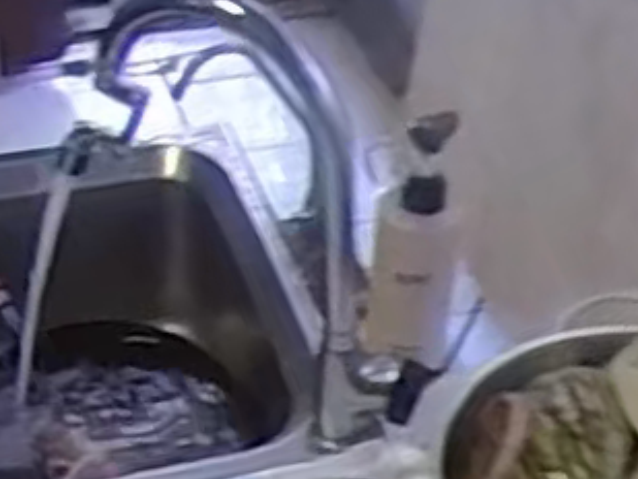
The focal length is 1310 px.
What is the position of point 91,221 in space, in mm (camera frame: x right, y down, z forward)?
(-225, -17, 1290)

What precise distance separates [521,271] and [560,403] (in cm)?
30.1

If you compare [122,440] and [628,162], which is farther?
[122,440]

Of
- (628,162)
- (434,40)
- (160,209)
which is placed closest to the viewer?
(628,162)

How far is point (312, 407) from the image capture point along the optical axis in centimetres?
96.9

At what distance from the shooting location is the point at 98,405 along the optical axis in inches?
45.21

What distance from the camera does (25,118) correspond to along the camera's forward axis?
4.280ft

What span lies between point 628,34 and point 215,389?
50.4cm

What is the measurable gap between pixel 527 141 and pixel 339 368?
0.671 ft

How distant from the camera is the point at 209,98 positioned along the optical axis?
1.354 metres

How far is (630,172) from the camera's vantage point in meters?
0.897

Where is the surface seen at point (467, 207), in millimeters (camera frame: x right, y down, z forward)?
(108, -23, 962)

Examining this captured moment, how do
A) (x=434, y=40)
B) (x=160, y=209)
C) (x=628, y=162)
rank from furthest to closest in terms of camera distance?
(x=160, y=209)
(x=434, y=40)
(x=628, y=162)

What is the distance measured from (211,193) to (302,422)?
0.354 meters

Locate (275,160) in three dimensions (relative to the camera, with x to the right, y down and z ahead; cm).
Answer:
(-4.5, -8.1, 134.4)

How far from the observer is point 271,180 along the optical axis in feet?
4.361

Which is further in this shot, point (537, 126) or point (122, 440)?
point (122, 440)

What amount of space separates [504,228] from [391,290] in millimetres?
106

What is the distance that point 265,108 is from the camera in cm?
134.4

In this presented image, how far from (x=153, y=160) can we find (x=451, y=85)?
0.396 m

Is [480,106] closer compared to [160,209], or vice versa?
[480,106]

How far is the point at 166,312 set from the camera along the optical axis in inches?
51.22

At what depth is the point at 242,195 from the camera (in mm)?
1260
